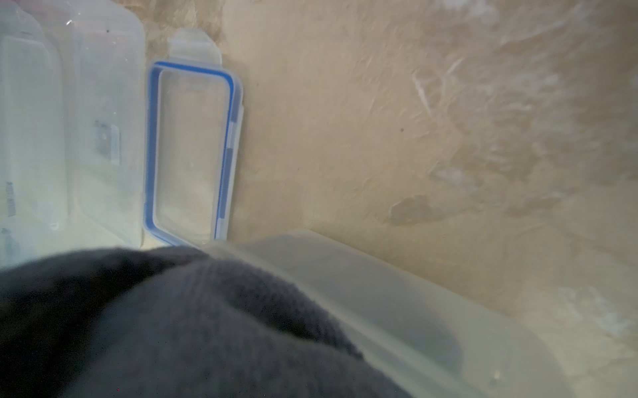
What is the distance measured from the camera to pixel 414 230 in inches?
4.81

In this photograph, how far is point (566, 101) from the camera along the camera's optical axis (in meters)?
0.09

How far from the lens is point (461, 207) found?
0.366 ft

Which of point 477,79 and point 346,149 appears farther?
point 346,149

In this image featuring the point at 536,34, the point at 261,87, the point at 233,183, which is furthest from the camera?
the point at 233,183

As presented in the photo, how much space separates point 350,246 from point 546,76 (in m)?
0.12

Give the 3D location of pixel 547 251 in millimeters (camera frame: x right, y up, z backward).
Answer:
(103, -23, -100)

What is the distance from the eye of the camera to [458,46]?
0.10 m

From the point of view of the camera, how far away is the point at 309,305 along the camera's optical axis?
67 millimetres

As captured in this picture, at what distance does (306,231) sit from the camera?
153 millimetres

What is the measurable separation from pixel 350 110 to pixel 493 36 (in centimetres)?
6.9

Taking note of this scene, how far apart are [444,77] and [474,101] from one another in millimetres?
17

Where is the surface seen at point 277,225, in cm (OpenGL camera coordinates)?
(-2.7, -1.9, -16.1)

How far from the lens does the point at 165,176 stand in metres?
0.20

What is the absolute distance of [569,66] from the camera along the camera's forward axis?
8.9 centimetres

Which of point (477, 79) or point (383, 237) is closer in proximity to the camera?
point (477, 79)

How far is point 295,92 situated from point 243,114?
4.3cm
